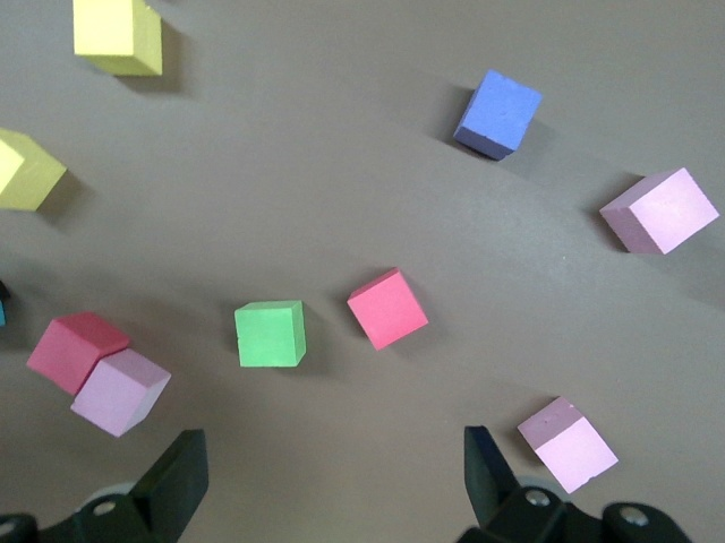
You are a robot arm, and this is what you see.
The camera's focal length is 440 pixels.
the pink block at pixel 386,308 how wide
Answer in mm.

60

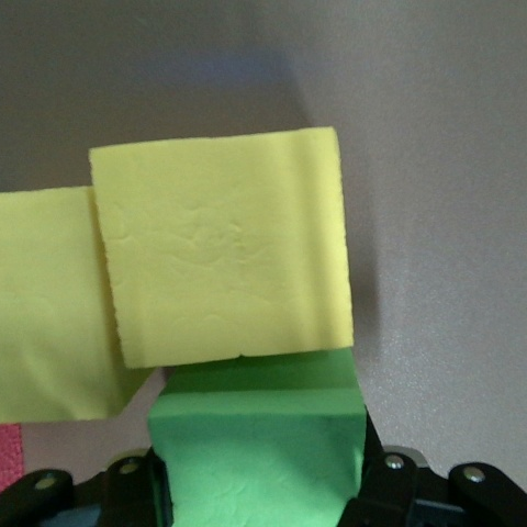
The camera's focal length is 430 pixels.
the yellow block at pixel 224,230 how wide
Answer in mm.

62

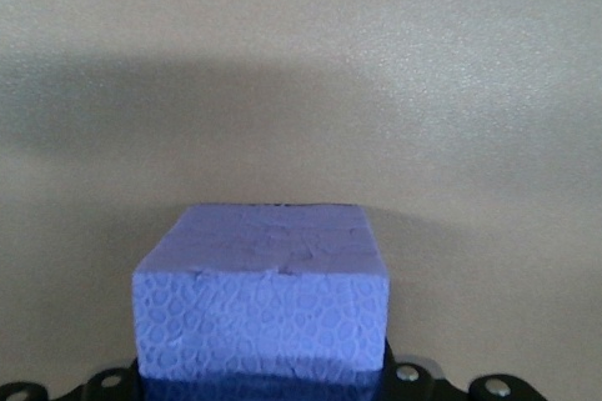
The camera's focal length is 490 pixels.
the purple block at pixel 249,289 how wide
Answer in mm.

58

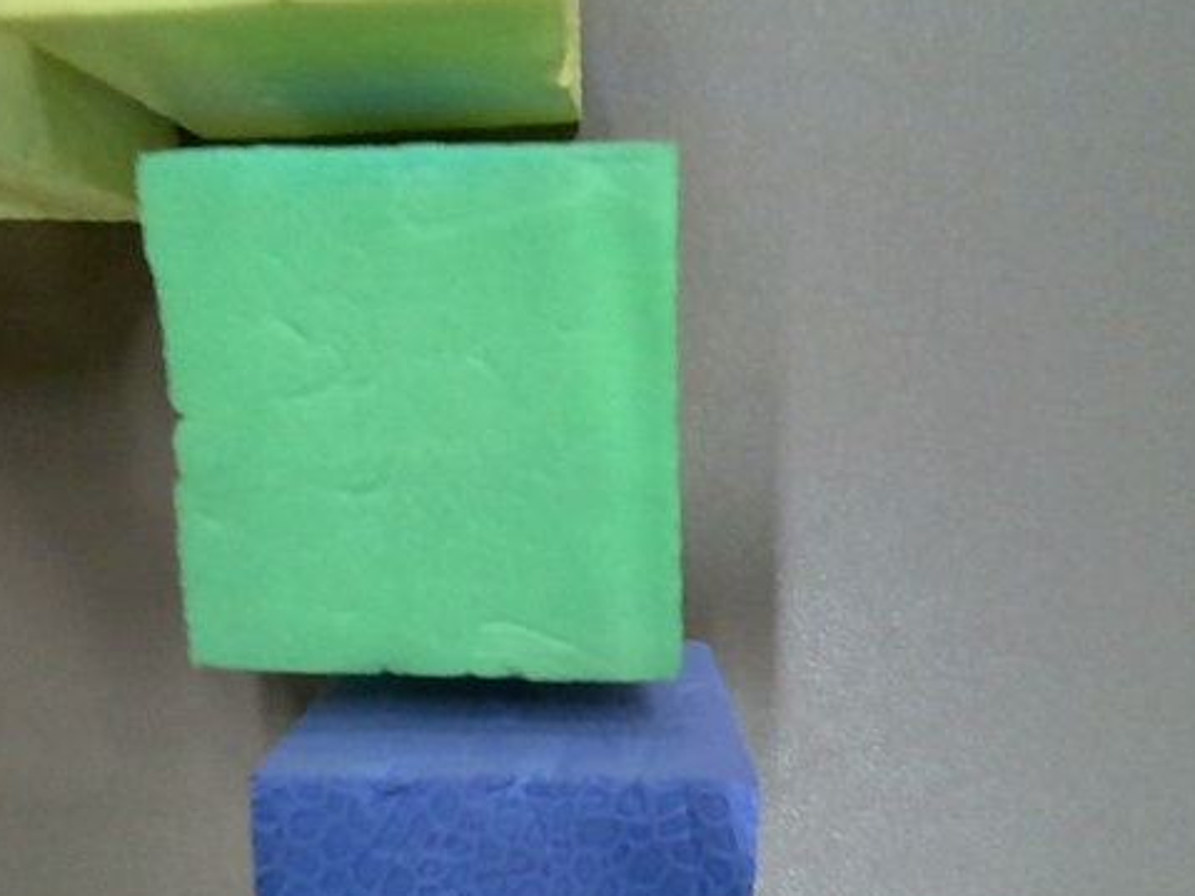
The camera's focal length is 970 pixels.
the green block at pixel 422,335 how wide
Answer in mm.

57

